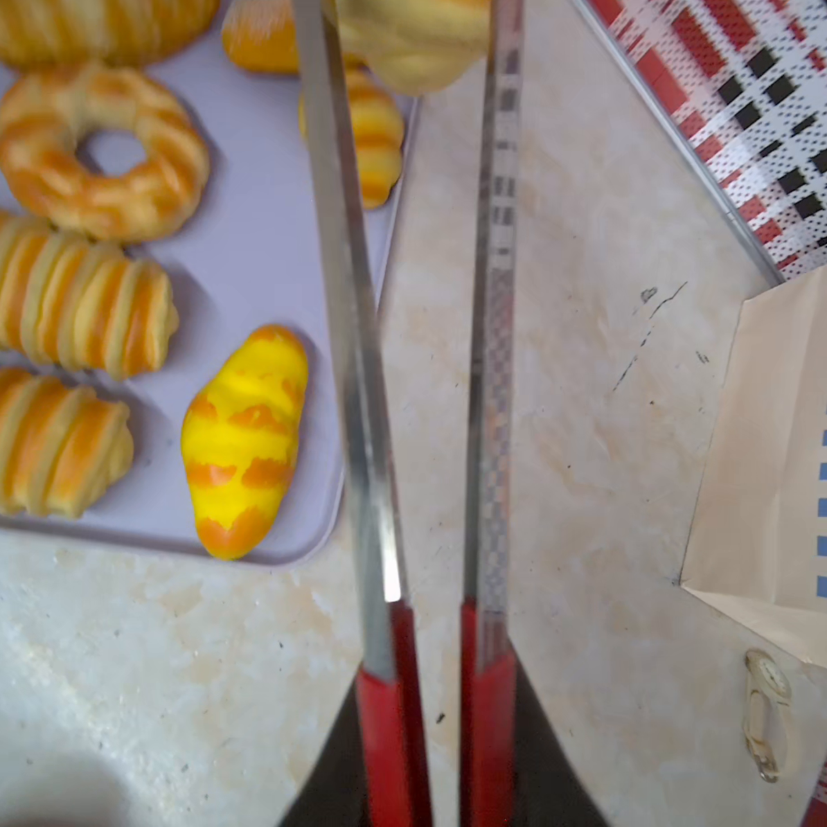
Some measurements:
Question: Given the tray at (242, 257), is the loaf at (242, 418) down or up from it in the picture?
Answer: down

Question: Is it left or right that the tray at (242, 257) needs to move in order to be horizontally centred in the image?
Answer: right

